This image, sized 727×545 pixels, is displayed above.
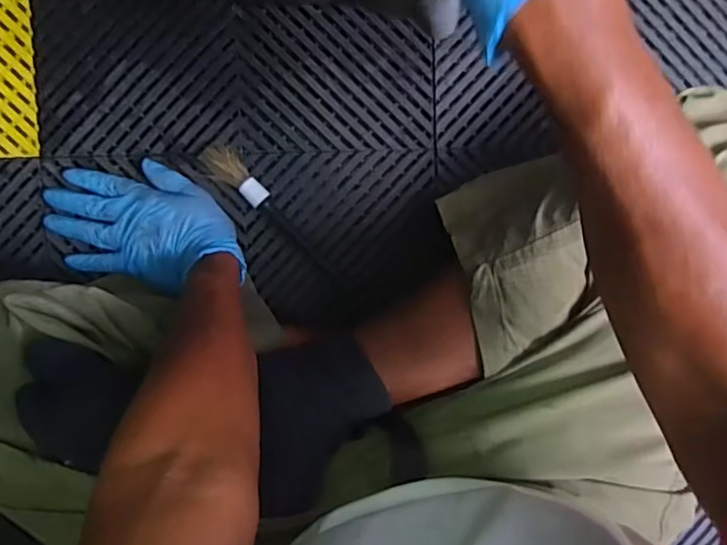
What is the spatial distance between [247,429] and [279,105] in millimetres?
344

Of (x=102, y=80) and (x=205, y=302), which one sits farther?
(x=102, y=80)

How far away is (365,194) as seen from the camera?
59.8 centimetres

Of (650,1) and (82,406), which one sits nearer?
(82,406)

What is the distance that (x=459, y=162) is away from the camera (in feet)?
1.968

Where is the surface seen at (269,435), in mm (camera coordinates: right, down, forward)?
(-76, 131, 464)

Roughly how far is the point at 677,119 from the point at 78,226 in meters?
0.523

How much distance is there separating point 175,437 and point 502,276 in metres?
0.281

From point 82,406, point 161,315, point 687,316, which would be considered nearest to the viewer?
point 687,316

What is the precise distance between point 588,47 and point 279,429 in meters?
0.354

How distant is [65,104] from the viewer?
571 mm

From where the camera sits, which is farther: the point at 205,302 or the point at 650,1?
the point at 650,1

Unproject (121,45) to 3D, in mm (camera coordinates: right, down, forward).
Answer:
(-238, -223, 569)

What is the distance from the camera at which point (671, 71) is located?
614 millimetres

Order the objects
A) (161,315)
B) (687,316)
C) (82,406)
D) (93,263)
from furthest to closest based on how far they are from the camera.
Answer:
(93,263) → (161,315) → (82,406) → (687,316)

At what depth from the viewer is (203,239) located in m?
0.544

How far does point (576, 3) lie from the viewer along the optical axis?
0.243m

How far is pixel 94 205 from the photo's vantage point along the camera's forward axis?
0.561 m

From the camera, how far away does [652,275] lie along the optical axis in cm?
28.3

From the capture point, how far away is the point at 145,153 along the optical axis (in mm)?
578

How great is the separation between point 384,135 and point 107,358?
1.101 feet

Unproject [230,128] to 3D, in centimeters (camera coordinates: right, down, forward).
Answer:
(-13.4, -14.5, 58.2)

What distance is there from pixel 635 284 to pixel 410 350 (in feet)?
0.735
